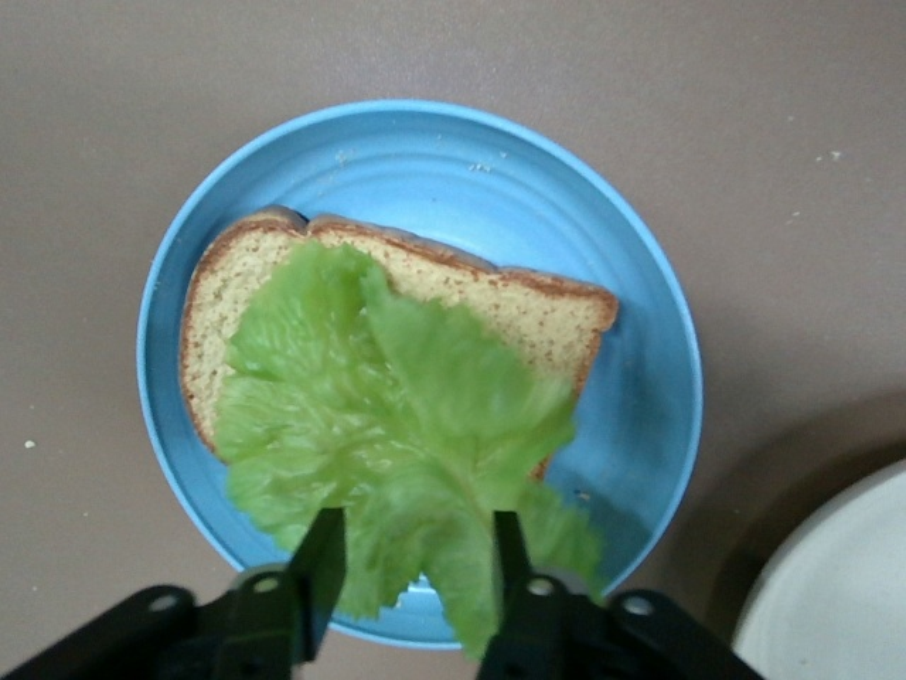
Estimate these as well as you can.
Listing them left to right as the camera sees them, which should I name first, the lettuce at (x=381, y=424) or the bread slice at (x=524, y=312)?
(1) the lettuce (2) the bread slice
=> 1
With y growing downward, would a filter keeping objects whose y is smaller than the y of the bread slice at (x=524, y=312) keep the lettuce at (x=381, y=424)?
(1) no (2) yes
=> 1
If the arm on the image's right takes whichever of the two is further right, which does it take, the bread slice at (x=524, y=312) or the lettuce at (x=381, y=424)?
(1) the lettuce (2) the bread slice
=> 2
